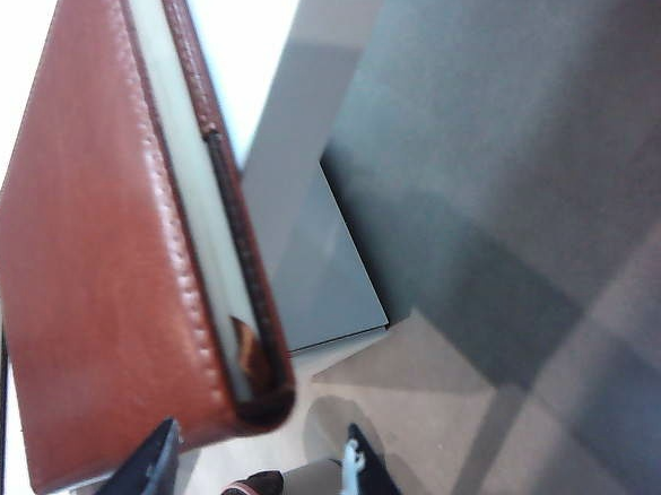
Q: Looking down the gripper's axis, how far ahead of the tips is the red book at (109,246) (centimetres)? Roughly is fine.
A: 5
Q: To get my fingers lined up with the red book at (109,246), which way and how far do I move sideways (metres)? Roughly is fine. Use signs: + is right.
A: -0.05
